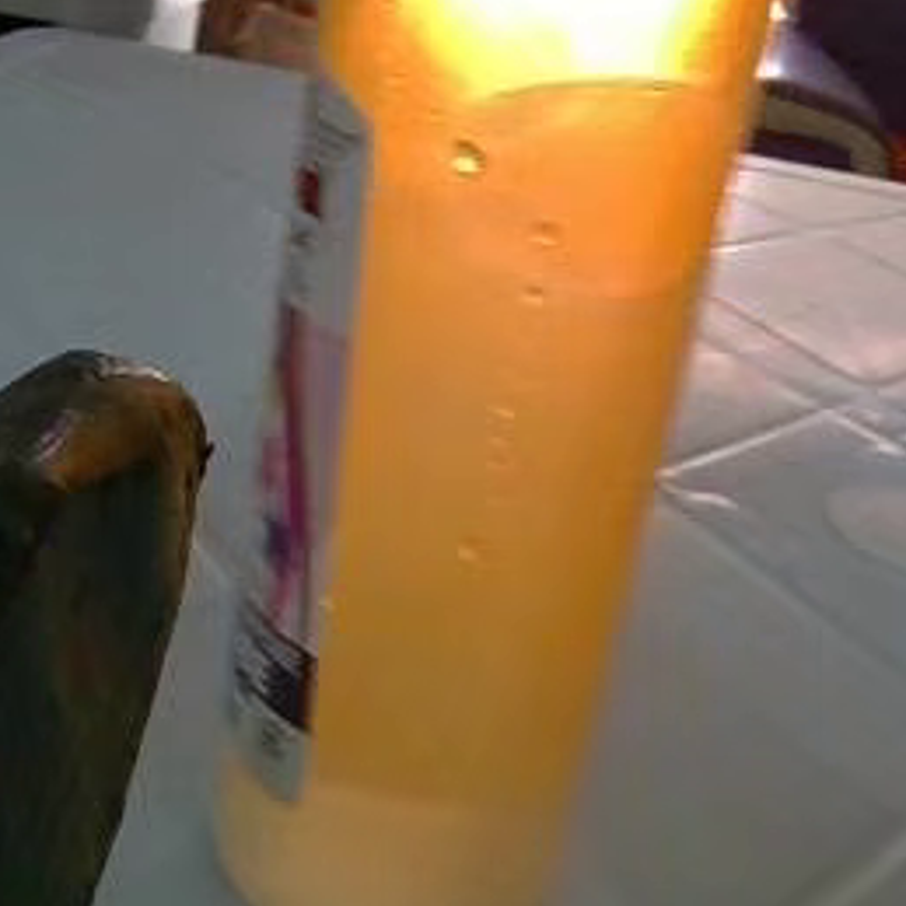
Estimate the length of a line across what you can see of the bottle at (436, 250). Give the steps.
Real size ≈ 5.0 cm
Opposite edges: (292, 226), (699, 294)
Size in the image = √((699 - 292)² + (294 - 226)²) = 413 px
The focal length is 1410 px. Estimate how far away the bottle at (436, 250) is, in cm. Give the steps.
Depth = focal length · real size / size in the image = 1410 · 5.0 / 413 = 17.1 cm
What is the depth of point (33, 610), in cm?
6.9
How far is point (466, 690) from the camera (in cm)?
17.7
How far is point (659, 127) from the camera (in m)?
0.16
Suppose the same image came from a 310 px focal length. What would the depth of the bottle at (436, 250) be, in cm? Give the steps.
Depth = focal length · real size / size in the image = 310 · 5.0 / 413 = 3.8 cm
